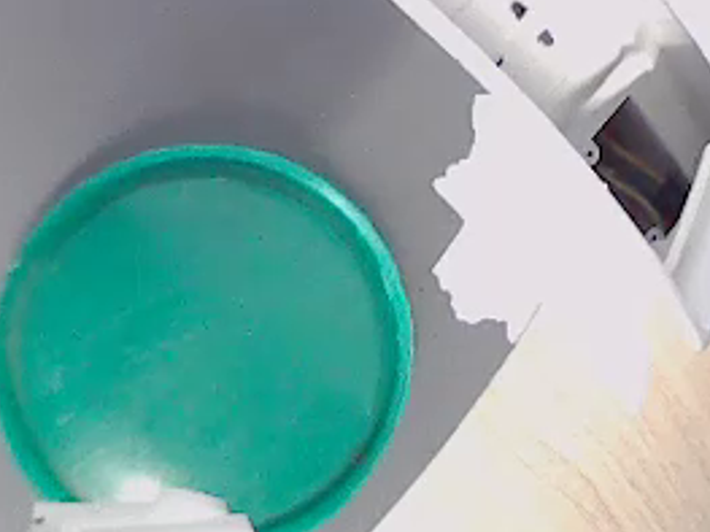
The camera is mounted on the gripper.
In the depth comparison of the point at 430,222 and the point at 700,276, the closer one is the point at 430,222.
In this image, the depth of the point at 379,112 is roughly 16.8 centimetres.
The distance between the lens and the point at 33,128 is 14.5 centimetres.
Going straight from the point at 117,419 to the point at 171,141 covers 5.8 centimetres.
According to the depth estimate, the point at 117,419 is 14.7 centimetres from the camera.
